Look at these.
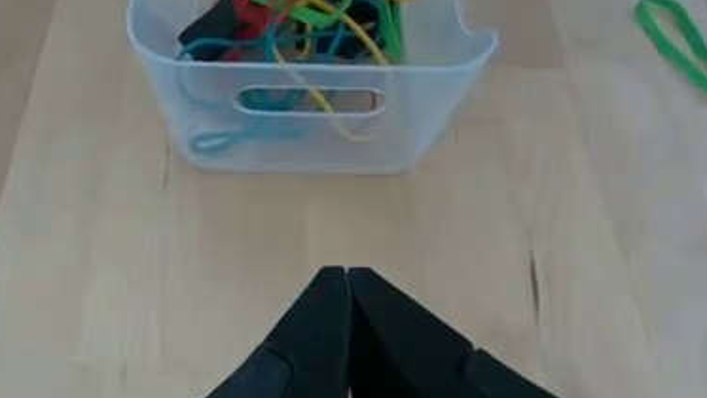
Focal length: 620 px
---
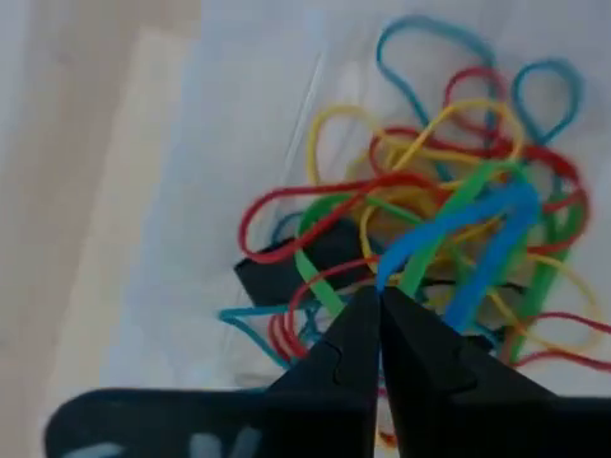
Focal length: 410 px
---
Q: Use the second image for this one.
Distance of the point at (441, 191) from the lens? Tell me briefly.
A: The point at (441, 191) lies at roughly 139mm from the camera.
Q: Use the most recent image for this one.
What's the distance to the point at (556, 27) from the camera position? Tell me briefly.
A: The point at (556, 27) sits 149mm from the camera.
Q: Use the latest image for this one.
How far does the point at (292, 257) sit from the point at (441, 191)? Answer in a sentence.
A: From the point at (441, 191) to the point at (292, 257) it is 57mm.
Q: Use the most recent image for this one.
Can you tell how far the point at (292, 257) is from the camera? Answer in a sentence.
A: The camera sees the point at (292, 257) at a depth of 147mm.
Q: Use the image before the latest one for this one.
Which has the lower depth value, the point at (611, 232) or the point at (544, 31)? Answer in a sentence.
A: Comparing the point at (611, 232) and the point at (544, 31), the smaller distance from the camera belongs to the point at (611, 232).
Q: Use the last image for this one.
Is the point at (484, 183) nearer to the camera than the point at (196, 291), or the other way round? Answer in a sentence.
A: Comparing the point at (196, 291) with the point at (484, 183), the nearer to the camera is the point at (484, 183).
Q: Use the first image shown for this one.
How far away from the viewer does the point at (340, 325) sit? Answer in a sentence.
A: In camera coordinates, the point at (340, 325) has a depth of 82mm.
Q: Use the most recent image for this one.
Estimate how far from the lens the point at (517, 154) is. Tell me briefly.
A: The point at (517, 154) lies at roughly 141mm from the camera.
